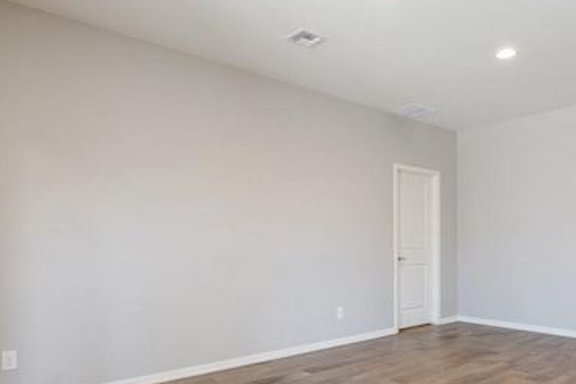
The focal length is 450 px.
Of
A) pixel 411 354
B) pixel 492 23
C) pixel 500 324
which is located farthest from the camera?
pixel 500 324

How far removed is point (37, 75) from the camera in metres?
3.49

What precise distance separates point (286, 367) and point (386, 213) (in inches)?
90.1

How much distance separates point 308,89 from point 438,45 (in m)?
1.55

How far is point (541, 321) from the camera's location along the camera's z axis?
16.6 ft

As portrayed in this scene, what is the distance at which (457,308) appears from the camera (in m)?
6.07

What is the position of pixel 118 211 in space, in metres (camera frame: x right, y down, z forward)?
(-1.26, 0.18, 3.63)

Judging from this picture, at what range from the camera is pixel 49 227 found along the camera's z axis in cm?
337

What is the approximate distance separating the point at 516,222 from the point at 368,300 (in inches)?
88.5

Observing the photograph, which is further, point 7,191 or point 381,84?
point 381,84

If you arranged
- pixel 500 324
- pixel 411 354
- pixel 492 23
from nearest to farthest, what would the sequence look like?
pixel 492 23, pixel 411 354, pixel 500 324

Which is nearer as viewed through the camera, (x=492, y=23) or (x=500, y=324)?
(x=492, y=23)

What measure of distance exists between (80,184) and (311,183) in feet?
7.01

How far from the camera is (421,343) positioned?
185 inches

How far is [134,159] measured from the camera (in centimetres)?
376

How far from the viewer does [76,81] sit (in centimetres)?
362

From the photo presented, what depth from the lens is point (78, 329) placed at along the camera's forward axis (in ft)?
11.1

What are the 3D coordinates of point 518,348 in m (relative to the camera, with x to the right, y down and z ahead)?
(2.45, 1.66, 4.30)

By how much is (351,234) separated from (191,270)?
1.91 meters

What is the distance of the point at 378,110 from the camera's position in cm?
545

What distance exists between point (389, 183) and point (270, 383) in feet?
9.51

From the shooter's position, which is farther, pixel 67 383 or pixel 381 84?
pixel 381 84

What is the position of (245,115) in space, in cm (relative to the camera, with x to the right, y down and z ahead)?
(-36, -69, 437)
